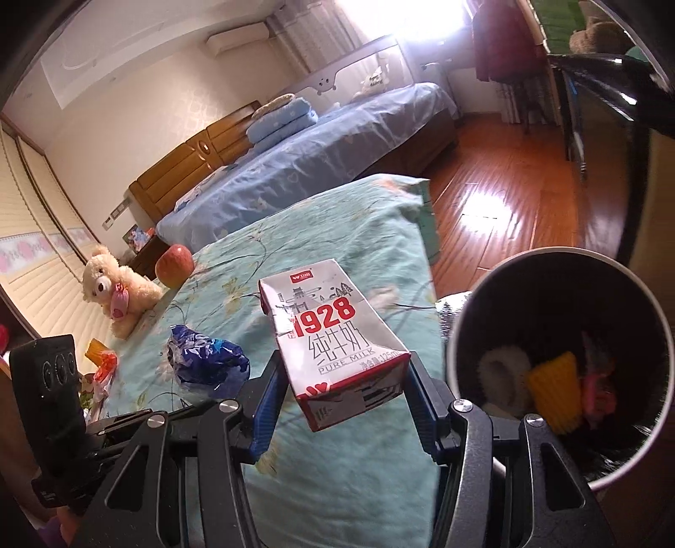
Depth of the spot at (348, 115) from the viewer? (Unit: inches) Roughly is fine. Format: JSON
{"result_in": 38}
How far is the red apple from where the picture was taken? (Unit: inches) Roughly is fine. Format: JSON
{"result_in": 17}
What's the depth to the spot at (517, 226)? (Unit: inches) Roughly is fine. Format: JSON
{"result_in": 33}
